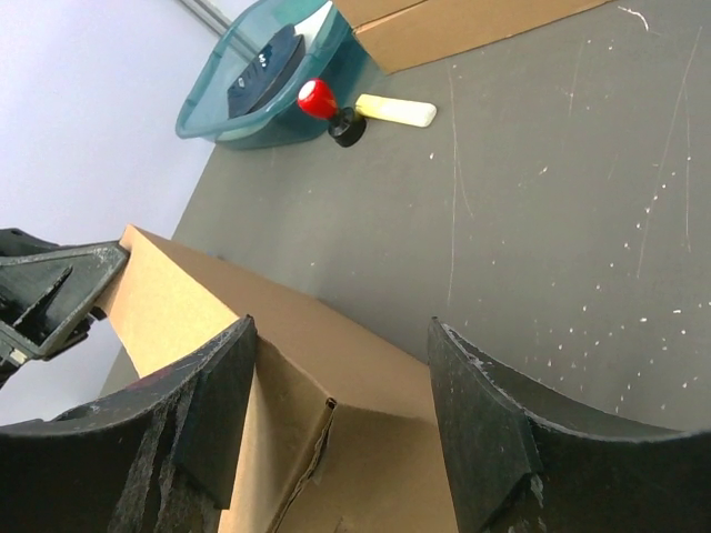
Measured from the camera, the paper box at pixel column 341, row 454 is 13 centimetres away.
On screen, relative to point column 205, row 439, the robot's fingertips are higher.
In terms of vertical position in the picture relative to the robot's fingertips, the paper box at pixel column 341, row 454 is further down.
